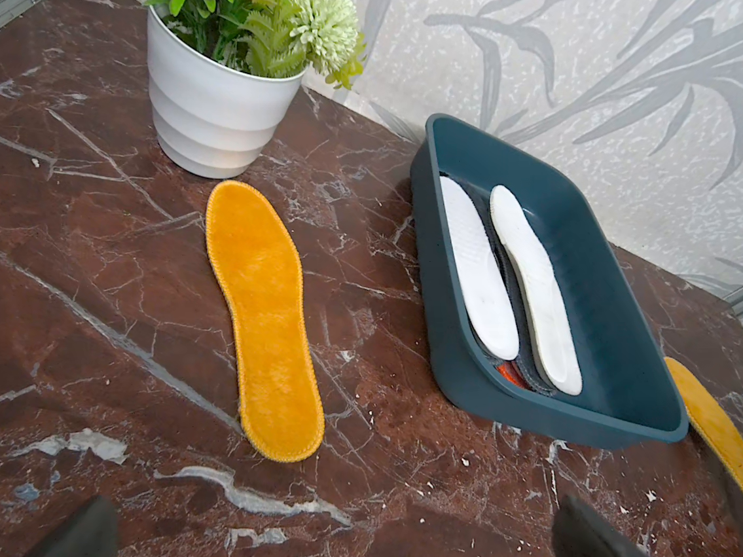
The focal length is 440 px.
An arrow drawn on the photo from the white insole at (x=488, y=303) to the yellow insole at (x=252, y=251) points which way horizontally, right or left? left
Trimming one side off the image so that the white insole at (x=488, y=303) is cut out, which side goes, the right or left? right
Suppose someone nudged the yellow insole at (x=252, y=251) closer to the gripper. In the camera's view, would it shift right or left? right
